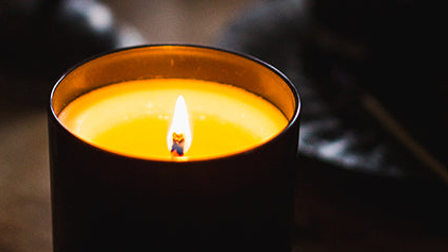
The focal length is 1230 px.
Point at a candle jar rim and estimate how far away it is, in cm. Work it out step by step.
Pixel: (183, 69)
Opposite edges: (62, 76), (293, 84)
Apparent size = sqrt((293 - 62)^2 + (84 - 76)^2) = 231 px
Actual size: about 7.8 cm
Depth = focal length * actual size / apparent size = 1230 * 7.8 / 231 = 41.5 cm
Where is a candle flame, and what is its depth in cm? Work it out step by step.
Pixel: (179, 130)
Opposite edges: (177, 155), (182, 96)
Apparent size = sqrt((182 - 177)^2 + (155 - 96)^2) = 59 px
Actual size: about 2.0 cm
Depth = focal length * actual size / apparent size = 1230 * 2.0 / 59 = 41.7 cm
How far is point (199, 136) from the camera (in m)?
0.418
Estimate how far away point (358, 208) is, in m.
0.504
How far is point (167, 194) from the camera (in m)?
0.362
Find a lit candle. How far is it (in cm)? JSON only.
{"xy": [173, 212], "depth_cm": 36.5}
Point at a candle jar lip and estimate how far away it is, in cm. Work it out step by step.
Pixel: (178, 73)
Opposite edges: (55, 84), (297, 93)
Apparent size = sqrt((297 - 55)^2 + (93 - 84)^2) = 242 px
Actual size: about 8.0 cm
Depth = focal length * actual size / apparent size = 1230 * 8.0 / 242 = 40.7 cm
